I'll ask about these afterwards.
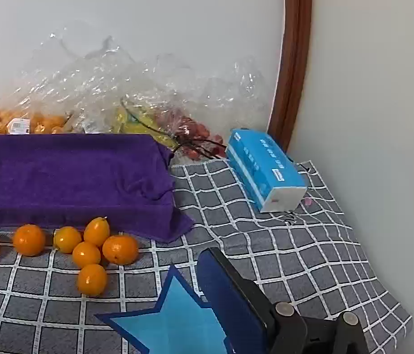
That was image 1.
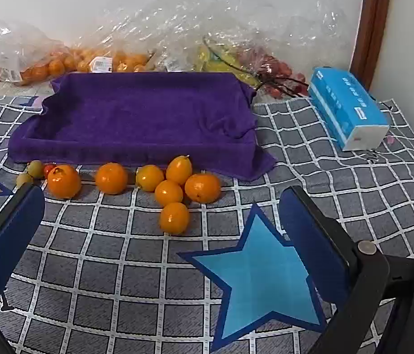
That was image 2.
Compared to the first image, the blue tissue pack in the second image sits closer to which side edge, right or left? right
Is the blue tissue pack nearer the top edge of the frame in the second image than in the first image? yes
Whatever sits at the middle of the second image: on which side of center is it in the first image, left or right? left
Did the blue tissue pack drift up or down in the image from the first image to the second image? up
